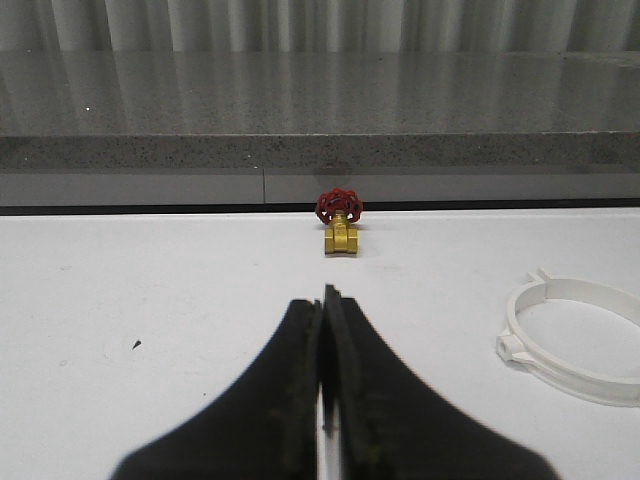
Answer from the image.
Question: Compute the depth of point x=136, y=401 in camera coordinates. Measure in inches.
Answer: 13.0

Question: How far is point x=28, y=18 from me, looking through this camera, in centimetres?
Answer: 104.0

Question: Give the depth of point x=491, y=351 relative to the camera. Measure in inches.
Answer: 14.6

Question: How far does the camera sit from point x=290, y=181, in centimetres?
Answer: 57.7

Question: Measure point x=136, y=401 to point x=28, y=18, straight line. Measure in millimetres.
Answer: 1020

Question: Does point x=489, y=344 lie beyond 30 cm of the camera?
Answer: yes

